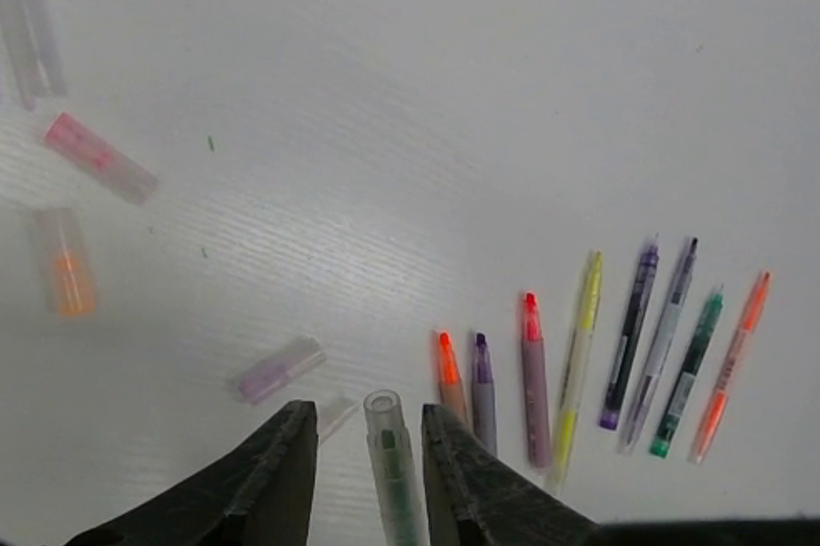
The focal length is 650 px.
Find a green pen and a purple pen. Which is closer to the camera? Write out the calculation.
Green pen: at (712, 310), depth: about 43.2 cm
Purple pen: at (482, 388), depth: about 34.1 cm
Depths: 34.1 < 43.2
Answer: purple pen
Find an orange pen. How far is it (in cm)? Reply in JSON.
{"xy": [449, 363], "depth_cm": 32.8}
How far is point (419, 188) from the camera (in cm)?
30.9
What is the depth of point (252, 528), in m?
0.081
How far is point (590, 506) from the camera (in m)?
0.407
